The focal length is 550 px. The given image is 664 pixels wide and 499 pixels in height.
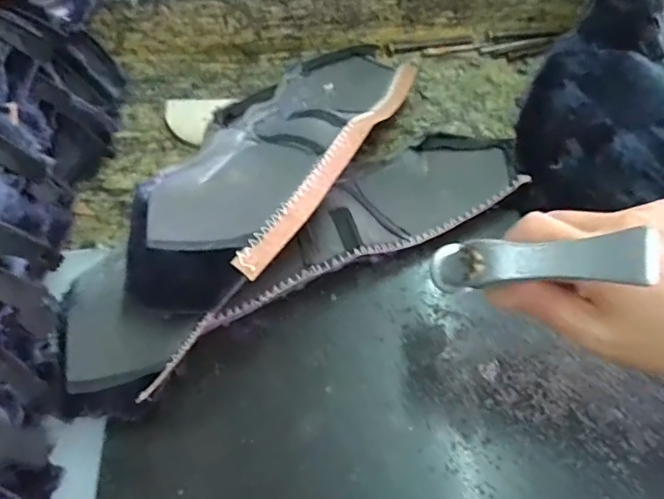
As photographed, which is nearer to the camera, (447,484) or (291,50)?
(447,484)

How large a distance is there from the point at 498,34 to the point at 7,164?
0.437 m

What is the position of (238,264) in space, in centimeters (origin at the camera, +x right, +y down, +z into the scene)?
(-5.4, 0.9, 31.7)

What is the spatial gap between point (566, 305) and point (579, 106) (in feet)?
0.675

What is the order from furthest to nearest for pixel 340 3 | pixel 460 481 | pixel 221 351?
pixel 340 3 → pixel 221 351 → pixel 460 481

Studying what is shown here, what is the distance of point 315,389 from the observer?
369mm

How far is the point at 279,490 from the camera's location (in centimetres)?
33.6

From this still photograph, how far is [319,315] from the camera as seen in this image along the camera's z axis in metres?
0.391

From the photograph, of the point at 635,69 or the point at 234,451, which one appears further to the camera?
the point at 635,69

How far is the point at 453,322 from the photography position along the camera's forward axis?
0.385m

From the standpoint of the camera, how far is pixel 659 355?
0.796ft

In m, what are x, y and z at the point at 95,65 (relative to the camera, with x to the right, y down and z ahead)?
(-0.206, -0.161, 0.480)

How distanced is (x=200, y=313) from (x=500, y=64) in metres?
0.378

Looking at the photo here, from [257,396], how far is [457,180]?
0.725ft

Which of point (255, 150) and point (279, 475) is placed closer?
point (279, 475)

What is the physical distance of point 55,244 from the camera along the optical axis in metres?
0.409

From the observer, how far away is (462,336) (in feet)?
1.248

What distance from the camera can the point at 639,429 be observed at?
0.347 m

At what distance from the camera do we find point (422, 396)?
14.22 inches

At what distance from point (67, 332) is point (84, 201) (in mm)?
169

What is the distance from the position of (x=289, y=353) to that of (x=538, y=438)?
169mm

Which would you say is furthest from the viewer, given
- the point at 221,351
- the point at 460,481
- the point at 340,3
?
the point at 340,3

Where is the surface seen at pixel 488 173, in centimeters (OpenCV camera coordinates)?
(12.1, -5.9, 42.5)
